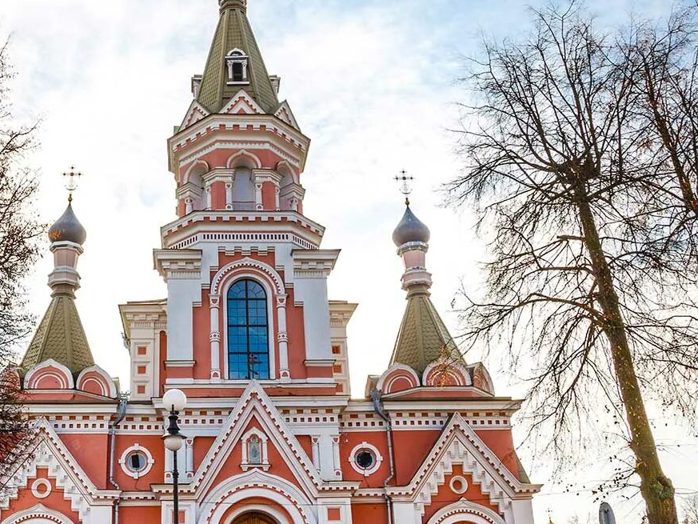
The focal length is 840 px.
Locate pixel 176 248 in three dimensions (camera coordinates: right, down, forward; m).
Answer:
(-5.87, -0.46, 27.86)

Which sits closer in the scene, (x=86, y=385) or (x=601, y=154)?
(x=601, y=154)

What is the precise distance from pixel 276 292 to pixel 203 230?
3270 mm

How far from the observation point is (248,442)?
2505 cm

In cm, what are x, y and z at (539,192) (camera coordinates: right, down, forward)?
(401, -149, 1913)

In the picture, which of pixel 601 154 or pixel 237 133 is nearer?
pixel 601 154

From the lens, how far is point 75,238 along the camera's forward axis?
31.6 m

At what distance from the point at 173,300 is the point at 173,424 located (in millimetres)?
14138

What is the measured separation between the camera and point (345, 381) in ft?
108

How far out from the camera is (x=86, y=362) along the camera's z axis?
27889mm

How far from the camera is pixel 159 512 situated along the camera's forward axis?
24708 millimetres

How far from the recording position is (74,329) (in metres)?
28.9

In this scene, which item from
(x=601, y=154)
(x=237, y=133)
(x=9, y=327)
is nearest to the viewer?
(x=9, y=327)

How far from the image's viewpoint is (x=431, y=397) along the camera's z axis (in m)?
28.9

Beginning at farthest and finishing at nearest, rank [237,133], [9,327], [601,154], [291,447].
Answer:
[237,133] > [291,447] > [601,154] > [9,327]

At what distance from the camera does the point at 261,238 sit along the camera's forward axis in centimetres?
2886

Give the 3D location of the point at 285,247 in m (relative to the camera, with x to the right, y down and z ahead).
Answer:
(-2.25, -0.49, 28.89)

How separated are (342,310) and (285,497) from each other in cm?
1071

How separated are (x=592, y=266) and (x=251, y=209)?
14.3 metres

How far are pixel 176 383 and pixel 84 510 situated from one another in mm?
4731

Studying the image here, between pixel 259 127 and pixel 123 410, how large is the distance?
36.6 feet

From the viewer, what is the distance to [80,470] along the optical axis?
79.9ft

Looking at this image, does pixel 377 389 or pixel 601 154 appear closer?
pixel 601 154
